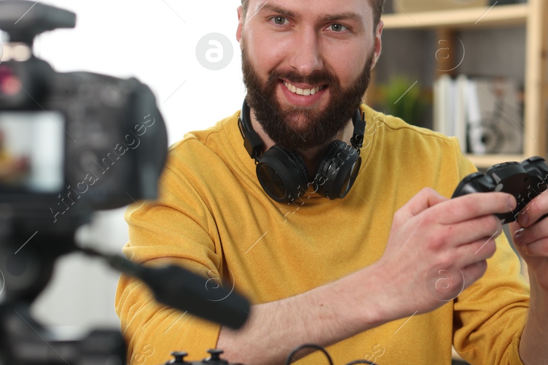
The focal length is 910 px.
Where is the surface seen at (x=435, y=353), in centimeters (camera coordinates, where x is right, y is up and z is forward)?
(25, -26, 139)

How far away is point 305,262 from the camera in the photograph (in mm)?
1393

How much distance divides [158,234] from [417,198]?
1.32 ft

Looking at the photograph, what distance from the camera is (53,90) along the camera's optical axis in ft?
1.90

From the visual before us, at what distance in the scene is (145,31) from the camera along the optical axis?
2.89 meters

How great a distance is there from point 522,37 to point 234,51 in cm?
109

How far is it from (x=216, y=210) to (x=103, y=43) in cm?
155

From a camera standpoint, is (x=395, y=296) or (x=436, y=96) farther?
(x=436, y=96)

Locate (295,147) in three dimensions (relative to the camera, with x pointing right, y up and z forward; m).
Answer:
(0.03, 0.06, 1.46)

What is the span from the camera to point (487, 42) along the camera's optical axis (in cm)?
344

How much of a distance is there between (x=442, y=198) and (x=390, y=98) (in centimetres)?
225

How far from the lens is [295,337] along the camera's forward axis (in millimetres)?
1095

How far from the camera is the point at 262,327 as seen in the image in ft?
3.63

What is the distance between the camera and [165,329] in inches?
45.3

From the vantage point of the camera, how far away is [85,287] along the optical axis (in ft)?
9.97

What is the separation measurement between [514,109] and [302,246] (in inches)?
72.0

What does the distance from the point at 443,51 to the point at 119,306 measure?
101 inches

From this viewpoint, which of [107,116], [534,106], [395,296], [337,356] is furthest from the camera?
[534,106]

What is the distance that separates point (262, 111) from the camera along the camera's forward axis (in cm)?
148

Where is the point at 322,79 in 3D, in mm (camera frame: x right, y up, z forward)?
(78, 165, 1460)

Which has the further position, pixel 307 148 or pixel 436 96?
pixel 436 96

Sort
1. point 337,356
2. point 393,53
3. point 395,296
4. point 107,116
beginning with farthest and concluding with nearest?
point 393,53 → point 337,356 → point 395,296 → point 107,116

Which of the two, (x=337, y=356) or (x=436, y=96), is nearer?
(x=337, y=356)
